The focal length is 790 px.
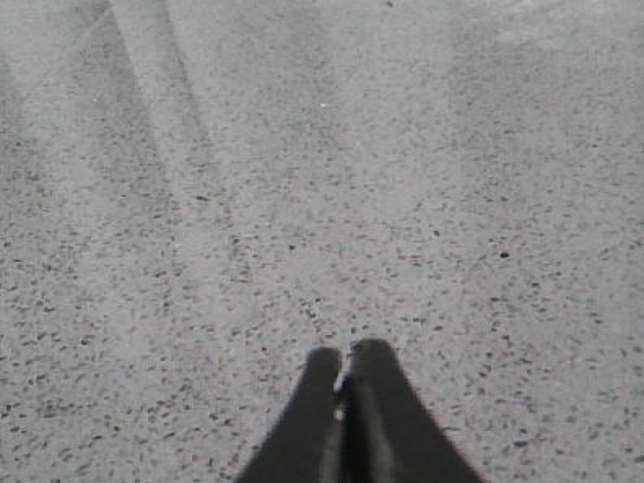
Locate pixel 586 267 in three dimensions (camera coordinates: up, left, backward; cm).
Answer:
(-0.9, -8.9, -26.7)

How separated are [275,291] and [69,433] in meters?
0.080

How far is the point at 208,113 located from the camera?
0.428 meters

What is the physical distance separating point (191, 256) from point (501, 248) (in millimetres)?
116

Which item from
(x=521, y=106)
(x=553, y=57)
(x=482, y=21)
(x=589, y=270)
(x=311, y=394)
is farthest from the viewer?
(x=482, y=21)

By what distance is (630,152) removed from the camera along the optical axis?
329 millimetres

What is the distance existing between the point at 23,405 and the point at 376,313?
11.1 cm

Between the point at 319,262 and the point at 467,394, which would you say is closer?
the point at 467,394

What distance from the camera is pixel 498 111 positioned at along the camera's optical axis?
380 mm

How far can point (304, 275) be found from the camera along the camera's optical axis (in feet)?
0.932

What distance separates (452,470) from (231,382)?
168 millimetres

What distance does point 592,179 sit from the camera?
0.314 metres

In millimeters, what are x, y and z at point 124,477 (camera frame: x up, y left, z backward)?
(-62, 52, -219)

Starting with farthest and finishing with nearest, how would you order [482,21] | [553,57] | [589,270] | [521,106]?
1. [482,21]
2. [553,57]
3. [521,106]
4. [589,270]

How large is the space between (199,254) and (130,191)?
0.072m

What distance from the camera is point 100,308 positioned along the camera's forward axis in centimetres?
28.5

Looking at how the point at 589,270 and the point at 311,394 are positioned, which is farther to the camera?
the point at 589,270

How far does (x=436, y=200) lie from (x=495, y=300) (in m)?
0.069

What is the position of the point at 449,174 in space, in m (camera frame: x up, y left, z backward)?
(0.028, -0.054, -0.333)

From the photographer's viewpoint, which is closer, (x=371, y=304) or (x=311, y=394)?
(x=311, y=394)

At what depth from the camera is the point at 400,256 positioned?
0.287 metres

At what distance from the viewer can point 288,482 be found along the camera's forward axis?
0.262 feet

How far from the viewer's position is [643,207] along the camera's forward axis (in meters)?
0.292
